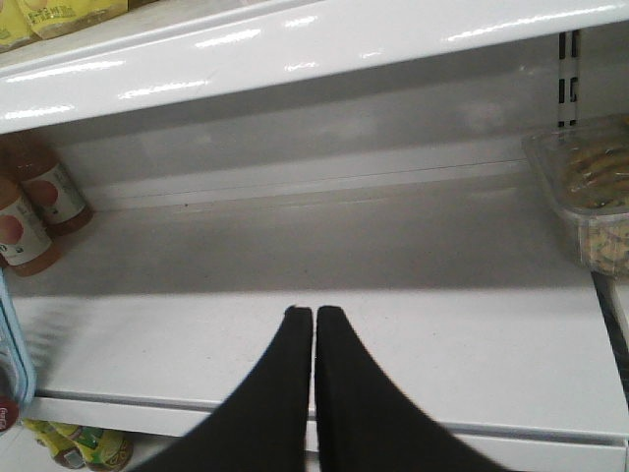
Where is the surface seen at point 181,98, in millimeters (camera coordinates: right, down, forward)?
(-64, -60, 231)

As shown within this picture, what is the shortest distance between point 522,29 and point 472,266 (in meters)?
0.327

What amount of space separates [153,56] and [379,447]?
211 mm

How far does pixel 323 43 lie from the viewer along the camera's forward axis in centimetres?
19.9

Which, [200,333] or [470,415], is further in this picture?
[200,333]

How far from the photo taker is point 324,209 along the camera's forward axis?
63.3 centimetres

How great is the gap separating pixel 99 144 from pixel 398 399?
76.9 centimetres

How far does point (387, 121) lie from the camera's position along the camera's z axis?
59.2cm

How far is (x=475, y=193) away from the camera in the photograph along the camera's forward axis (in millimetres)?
576

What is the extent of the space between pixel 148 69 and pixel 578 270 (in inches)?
15.42

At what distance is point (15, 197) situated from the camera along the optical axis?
0.678 m

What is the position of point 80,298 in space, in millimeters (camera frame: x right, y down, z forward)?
(-302, 95, 627)

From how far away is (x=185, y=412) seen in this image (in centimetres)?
43.4

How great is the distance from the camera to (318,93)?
595mm

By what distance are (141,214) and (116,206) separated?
0.069 metres

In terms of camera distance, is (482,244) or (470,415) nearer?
(470,415)

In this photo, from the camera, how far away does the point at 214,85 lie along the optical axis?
221 millimetres

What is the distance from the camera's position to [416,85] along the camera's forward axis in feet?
1.827

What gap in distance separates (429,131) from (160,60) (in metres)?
0.419

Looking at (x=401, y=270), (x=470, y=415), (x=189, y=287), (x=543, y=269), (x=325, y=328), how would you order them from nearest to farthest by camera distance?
(x=325, y=328) < (x=470, y=415) < (x=543, y=269) < (x=401, y=270) < (x=189, y=287)

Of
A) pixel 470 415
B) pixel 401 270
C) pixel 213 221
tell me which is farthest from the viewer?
pixel 213 221

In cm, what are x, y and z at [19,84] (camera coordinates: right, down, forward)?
(-15.6, -7.4, 25.6)

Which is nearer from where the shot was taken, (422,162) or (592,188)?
(592,188)
